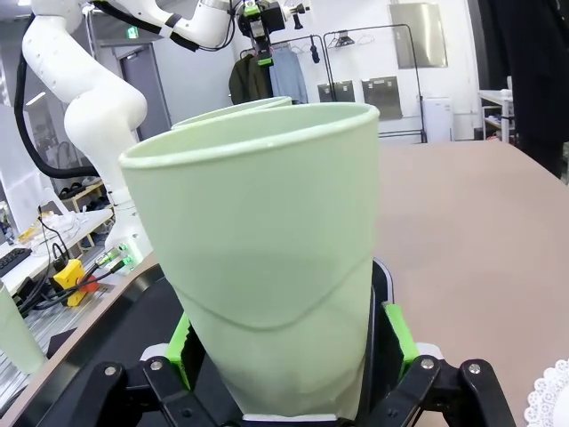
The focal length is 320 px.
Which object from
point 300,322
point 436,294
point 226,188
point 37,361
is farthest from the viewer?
point 37,361

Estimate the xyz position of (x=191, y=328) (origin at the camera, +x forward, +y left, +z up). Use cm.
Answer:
(11.8, 3.8, -4.2)

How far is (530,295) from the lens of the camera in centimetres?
20.2

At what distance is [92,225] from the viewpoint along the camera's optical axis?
85.7cm

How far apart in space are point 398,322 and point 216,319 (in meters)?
0.073

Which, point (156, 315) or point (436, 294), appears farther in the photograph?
point (156, 315)

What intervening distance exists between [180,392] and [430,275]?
0.779ft

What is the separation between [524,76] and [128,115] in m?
1.919

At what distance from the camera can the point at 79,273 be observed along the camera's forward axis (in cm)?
59.8

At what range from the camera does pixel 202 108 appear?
3845 mm

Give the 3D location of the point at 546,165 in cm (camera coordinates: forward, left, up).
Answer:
(147.7, -154.6, 33.7)

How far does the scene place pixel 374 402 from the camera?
158mm

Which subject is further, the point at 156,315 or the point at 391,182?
the point at 391,182

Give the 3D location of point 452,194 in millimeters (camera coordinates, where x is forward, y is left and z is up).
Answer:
(391, -219, 37)

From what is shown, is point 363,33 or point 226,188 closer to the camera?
point 226,188

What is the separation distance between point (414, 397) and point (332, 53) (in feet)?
12.685

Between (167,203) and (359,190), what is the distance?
4.4cm

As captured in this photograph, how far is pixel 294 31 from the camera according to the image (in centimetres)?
330.3

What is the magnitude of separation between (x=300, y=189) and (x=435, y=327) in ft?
0.633

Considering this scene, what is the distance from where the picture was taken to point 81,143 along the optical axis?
0.473 metres

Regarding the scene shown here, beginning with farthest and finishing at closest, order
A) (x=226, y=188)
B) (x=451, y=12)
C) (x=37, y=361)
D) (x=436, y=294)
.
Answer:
1. (x=451, y=12)
2. (x=37, y=361)
3. (x=436, y=294)
4. (x=226, y=188)

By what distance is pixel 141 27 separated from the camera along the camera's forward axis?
1.958 feet

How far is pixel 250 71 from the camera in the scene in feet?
11.125
